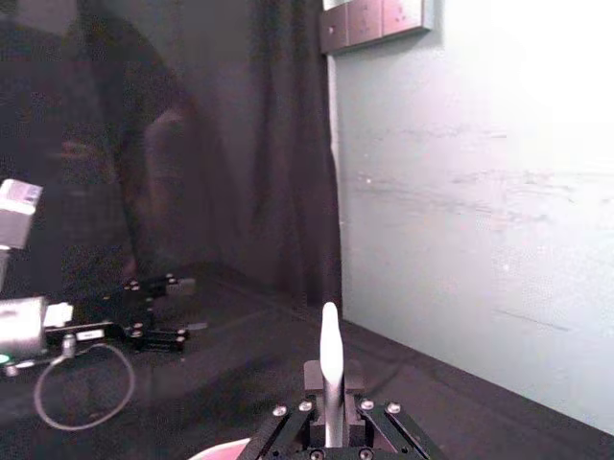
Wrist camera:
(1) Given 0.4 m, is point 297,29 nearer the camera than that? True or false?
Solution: False.
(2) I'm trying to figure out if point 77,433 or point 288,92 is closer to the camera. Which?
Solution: Point 77,433.
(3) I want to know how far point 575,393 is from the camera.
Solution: About 0.658 m.
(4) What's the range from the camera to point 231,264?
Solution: About 0.952 m.
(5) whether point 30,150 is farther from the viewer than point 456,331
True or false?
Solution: False.
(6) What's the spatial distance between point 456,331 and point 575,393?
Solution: About 0.222 m.
